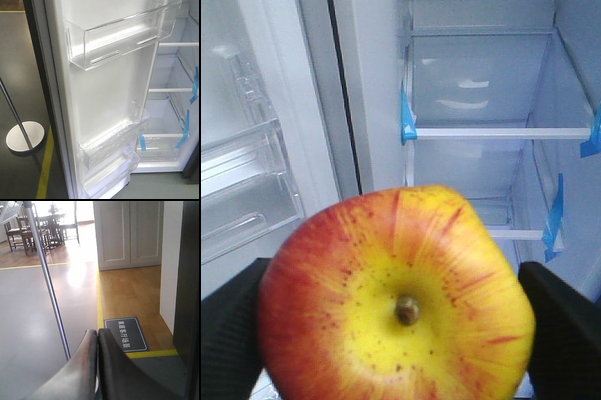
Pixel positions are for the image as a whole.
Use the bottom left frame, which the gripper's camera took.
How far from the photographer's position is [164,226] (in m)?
1.49

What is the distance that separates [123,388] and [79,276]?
2.83m

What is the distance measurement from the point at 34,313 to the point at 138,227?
1750 mm

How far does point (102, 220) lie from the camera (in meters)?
2.68

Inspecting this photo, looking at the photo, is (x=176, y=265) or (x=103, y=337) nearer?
(x=103, y=337)

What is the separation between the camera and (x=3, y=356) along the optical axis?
1.57 metres

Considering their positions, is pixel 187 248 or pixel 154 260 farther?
pixel 154 260

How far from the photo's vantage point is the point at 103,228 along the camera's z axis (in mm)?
2735

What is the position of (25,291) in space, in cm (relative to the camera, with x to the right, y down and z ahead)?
(-94.1, -11.5, 260.1)

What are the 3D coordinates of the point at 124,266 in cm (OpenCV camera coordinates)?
(36.3, -50.3, 297.5)

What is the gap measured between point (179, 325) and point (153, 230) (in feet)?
6.04

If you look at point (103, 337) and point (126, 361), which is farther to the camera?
point (103, 337)

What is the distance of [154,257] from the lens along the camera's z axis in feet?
9.60

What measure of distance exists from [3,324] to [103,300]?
1018 millimetres

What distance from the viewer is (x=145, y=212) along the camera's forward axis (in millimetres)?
2634

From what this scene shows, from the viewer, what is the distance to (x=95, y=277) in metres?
2.77

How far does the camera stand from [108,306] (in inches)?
80.88
